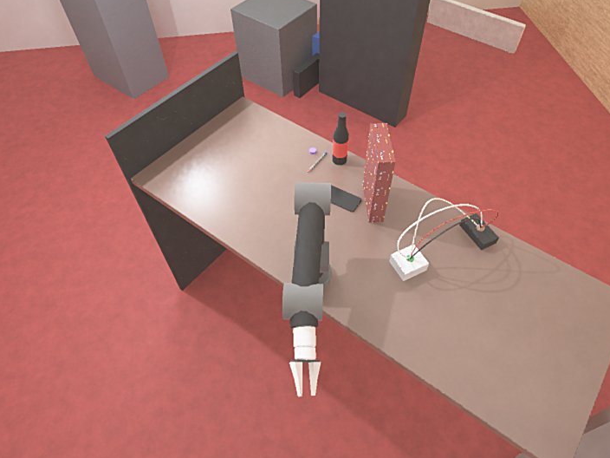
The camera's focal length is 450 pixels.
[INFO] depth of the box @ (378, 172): 4.7 ft
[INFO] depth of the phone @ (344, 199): 5.6 ft
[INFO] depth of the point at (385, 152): 4.7 ft
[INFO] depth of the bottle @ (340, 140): 5.6 ft
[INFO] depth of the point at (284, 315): 4.0 ft
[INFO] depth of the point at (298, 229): 4.3 ft
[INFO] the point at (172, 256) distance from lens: 7.5 ft
